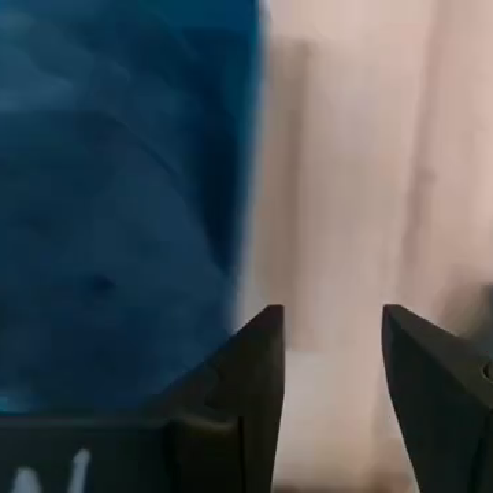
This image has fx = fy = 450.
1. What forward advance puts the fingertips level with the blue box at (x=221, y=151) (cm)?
14.8 cm
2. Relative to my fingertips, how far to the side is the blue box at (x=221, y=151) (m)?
left by 0.051 m
